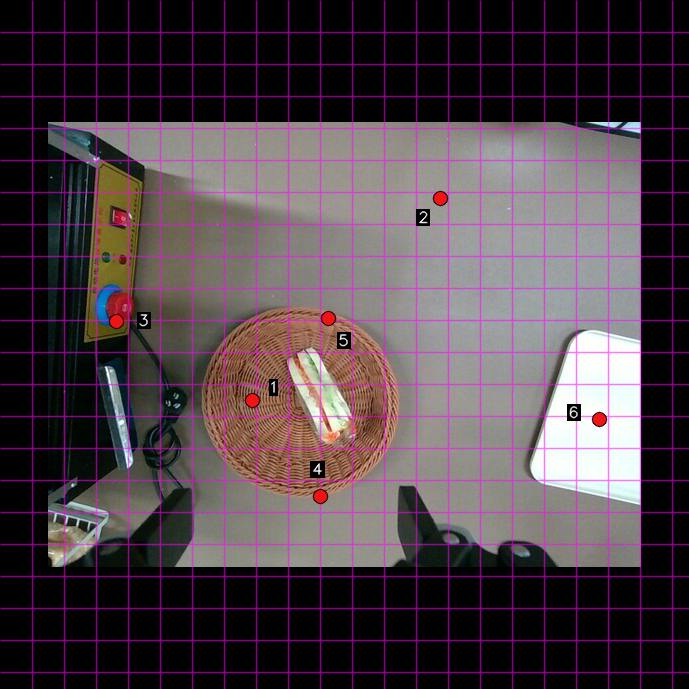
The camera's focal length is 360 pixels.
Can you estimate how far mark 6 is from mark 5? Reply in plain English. That's roughly 47.0 centimetres.
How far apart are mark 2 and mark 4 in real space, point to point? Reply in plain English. Just about 51.7 centimetres.
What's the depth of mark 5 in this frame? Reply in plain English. It's roughly 51.7 centimetres from the lens.
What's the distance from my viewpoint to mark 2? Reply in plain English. 53.8 centimetres, roughly.
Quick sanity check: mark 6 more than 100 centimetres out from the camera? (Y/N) N
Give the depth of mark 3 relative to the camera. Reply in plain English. Roughly 52.0 centimetres.
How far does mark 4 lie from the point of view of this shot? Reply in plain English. 61.2 centimetres from the camera.
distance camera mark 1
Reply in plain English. I'd say 57.6 centimetres.
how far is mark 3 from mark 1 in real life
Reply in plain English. Just about 22.8 centimetres.
